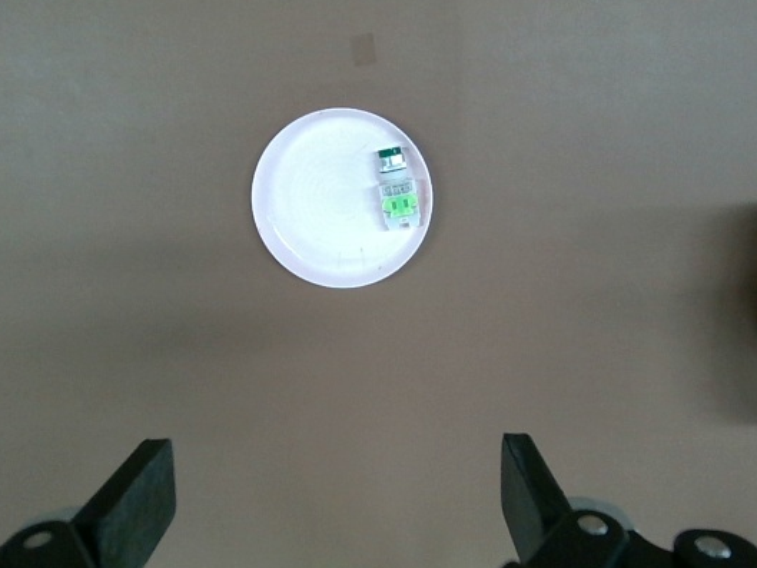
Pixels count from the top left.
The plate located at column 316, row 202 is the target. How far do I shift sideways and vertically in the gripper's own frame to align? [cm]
Left 5.3 centimeters / up 6.2 centimeters
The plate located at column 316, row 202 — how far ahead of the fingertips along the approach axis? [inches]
Roughly 16.8 inches
